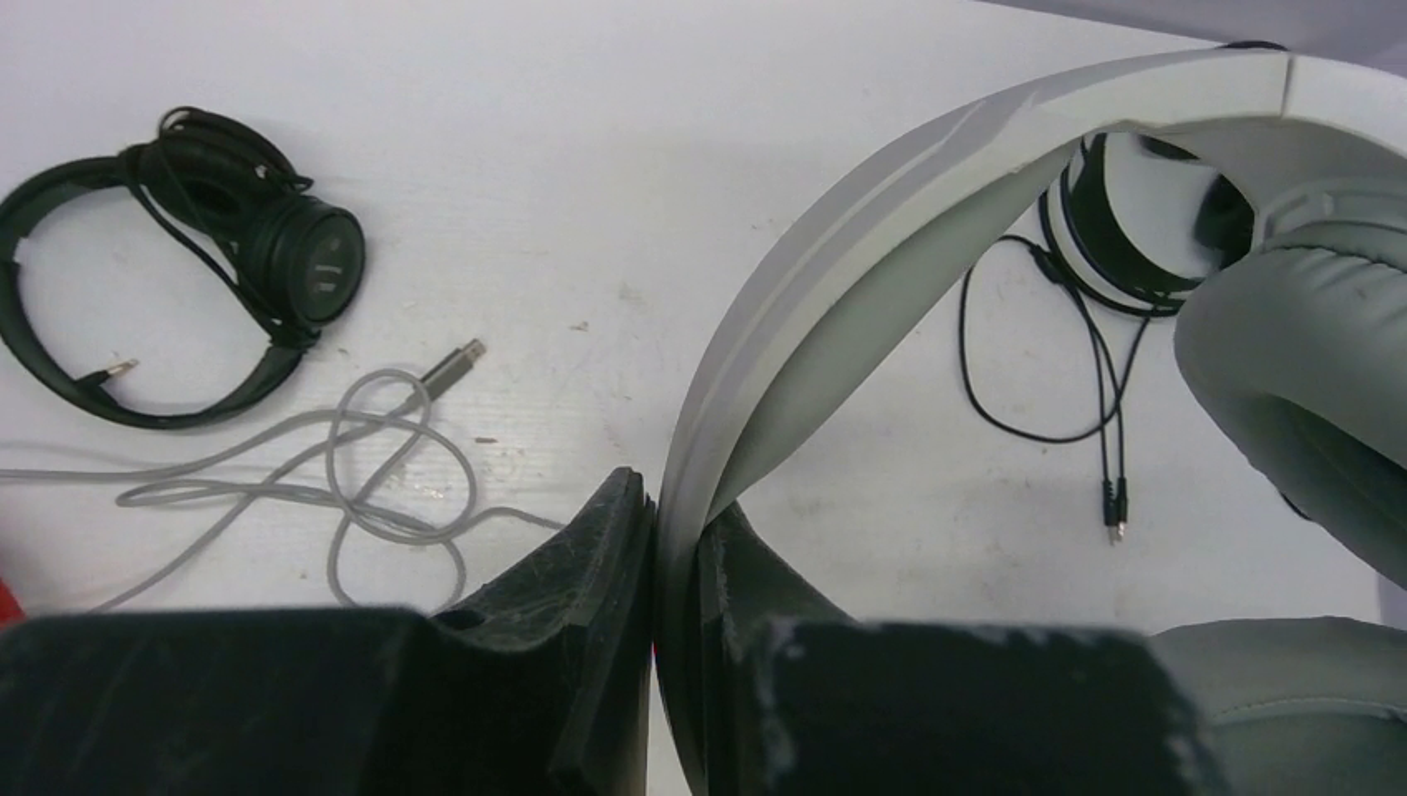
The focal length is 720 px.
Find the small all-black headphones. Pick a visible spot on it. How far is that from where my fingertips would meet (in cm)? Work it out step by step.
Where the fingertips would meet: at (674, 488), depth ≈ 14.9 cm
Small all-black headphones: at (208, 173), depth ≈ 35.6 cm
Forward = object depth - fingertip depth = 35.6 - 14.9 = 20.7 cm
Right of the fingertips ≈ -24.1 cm
Down from the fingertips ≈ -13.4 cm
Straight-line distance = √(forward² + right² + down²) = √(20.7² + (-24.1)² + (-13.4)²) = 34.5 cm
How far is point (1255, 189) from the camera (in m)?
0.125
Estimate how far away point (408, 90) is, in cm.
45.0
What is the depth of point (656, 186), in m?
0.482
